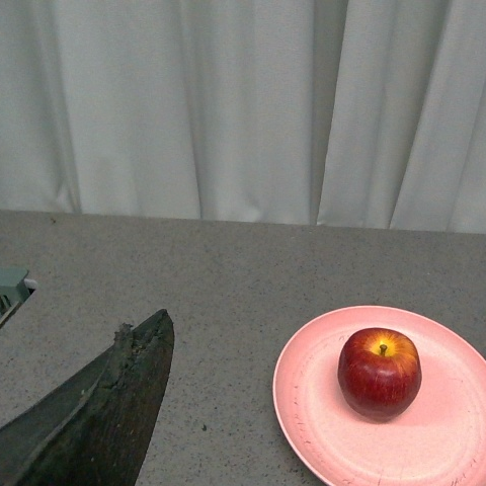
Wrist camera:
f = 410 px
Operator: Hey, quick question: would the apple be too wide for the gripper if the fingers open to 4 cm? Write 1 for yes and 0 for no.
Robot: 1
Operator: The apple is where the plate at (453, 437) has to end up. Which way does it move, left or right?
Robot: left
